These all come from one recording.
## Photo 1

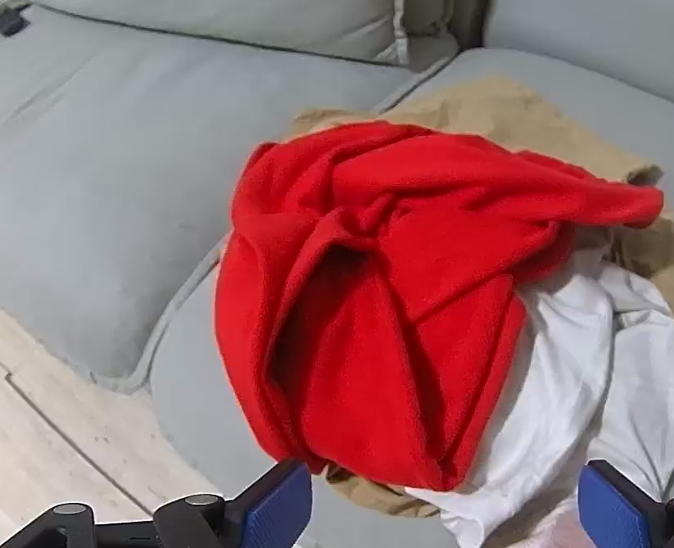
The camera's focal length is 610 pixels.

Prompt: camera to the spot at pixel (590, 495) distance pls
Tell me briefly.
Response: Estimated at 11.9 cm.

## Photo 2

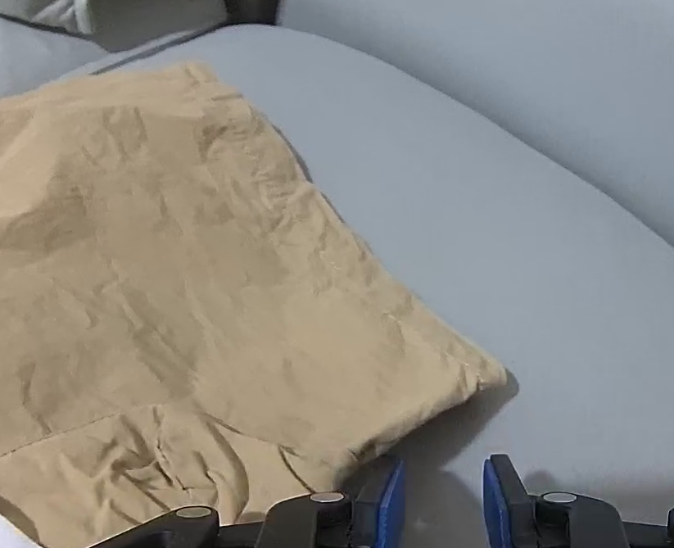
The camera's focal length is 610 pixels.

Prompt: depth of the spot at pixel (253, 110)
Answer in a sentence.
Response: It's roughly 27.1 cm from the lens.

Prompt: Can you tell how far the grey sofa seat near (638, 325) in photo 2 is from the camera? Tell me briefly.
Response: Maybe 25.6 cm.

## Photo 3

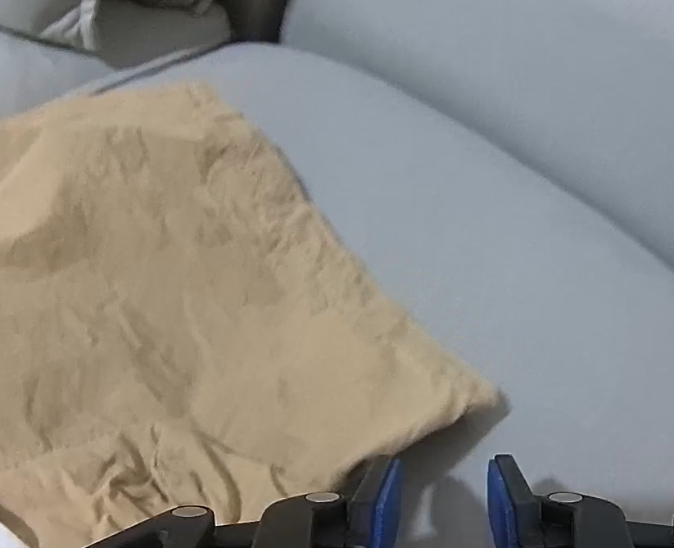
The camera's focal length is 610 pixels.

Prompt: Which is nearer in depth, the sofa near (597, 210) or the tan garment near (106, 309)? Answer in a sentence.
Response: The tan garment is closer.

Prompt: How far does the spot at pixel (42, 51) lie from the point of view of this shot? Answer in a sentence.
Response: The camera is 35.4 cm from the spot at pixel (42, 51).

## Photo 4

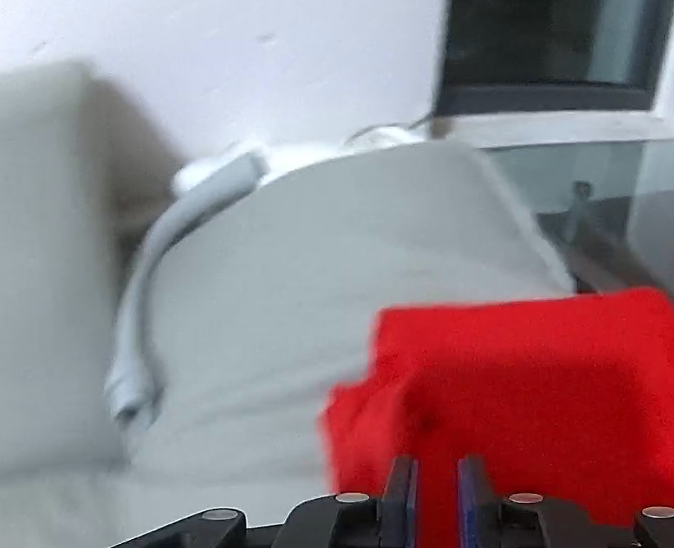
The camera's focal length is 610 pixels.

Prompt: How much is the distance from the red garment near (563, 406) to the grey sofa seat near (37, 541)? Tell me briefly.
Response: Roughly 29.8 cm in a straight line.

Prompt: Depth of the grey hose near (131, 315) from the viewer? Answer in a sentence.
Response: The depth is 37.9 cm.

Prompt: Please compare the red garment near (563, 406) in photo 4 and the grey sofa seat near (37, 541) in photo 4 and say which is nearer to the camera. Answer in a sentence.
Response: That's the red garment.

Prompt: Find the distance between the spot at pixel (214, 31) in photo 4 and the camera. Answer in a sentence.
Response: The camera is 48.6 cm from the spot at pixel (214, 31) in photo 4.

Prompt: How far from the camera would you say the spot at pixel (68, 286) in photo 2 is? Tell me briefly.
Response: Around 17.8 cm.

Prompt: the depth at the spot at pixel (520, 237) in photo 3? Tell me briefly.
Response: 29.7 cm.

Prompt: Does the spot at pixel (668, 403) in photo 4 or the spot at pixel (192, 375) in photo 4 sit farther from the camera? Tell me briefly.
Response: The spot at pixel (192, 375) in photo 4.

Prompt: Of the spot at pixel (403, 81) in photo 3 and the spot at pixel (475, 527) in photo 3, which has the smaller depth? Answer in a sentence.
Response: The closer one is the spot at pixel (475, 527) in photo 3.

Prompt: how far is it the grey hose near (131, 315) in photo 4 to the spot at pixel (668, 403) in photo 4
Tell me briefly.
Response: Roughly 31.2 cm.

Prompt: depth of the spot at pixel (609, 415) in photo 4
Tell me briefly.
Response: Looks like 20.6 cm.

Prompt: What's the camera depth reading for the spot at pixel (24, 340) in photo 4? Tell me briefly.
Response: 35.7 cm.

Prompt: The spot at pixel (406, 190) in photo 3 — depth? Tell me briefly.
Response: 30.4 cm.

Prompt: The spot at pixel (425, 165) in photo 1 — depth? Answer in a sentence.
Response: It's 33.2 cm away.

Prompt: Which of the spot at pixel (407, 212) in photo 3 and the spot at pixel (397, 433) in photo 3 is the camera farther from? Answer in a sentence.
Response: The spot at pixel (407, 212) in photo 3 is further away.

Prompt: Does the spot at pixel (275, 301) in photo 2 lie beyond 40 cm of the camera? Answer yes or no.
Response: No

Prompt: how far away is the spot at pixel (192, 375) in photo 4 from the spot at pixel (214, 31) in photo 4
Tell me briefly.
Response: About 30.4 cm, straight-line.

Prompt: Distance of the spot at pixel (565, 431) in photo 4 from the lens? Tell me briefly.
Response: Roughly 20.2 cm from the viewpoint.

